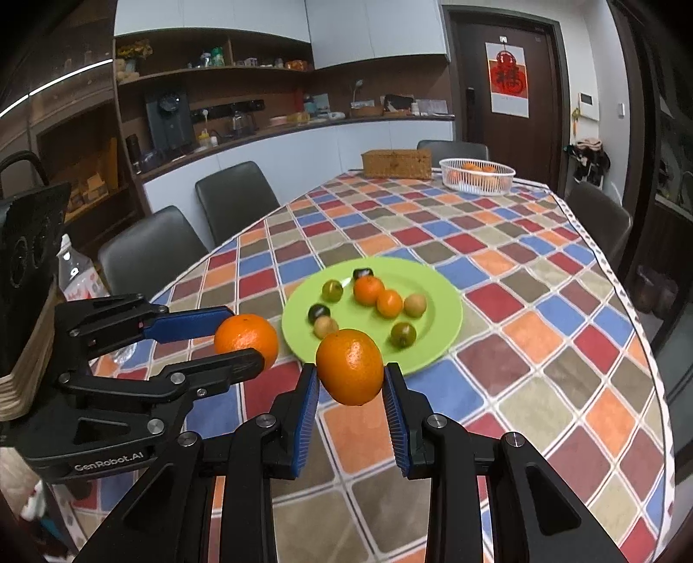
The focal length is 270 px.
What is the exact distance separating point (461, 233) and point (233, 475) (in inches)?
21.09

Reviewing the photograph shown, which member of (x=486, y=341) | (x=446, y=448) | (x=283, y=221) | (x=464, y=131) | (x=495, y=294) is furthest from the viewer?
(x=464, y=131)

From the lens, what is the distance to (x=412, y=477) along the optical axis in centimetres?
6.7

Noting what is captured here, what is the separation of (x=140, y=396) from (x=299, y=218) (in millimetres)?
635

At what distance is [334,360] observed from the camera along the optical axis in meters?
0.110

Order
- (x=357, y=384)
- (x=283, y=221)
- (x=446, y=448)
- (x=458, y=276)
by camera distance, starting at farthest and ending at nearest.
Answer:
1. (x=283, y=221)
2. (x=458, y=276)
3. (x=357, y=384)
4. (x=446, y=448)

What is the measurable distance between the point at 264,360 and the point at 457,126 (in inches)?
83.64

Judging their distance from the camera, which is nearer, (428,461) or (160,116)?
(428,461)

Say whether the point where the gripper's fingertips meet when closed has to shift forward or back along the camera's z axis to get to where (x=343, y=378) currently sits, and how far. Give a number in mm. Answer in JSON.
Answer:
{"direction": "back", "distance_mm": 22}

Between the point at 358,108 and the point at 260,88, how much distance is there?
81.8 centimetres

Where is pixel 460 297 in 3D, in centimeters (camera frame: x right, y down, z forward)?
(14.9, -0.1, 34.3)

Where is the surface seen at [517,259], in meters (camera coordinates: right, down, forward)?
(0.292, -0.068, 0.400)

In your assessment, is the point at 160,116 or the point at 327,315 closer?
the point at 327,315

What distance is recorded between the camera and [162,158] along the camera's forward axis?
0.765 m

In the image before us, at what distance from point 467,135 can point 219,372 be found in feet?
7.984

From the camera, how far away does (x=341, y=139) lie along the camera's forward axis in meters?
1.831

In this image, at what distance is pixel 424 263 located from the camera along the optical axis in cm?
42.0

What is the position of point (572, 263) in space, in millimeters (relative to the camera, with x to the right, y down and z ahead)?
(421, -66, 375)

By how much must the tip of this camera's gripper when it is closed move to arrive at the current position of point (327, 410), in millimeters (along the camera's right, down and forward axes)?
(-23, 69, 108)

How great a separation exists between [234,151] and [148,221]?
23.06 inches

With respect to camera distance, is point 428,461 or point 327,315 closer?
point 428,461

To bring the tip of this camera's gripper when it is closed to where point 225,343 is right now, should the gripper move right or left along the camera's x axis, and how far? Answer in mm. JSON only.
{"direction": "left", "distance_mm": 71}

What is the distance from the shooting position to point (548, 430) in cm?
17.6

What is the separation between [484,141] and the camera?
69.53 inches

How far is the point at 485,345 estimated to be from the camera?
27.1 cm

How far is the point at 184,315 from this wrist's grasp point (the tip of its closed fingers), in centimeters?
10.4

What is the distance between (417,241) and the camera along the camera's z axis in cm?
48.0
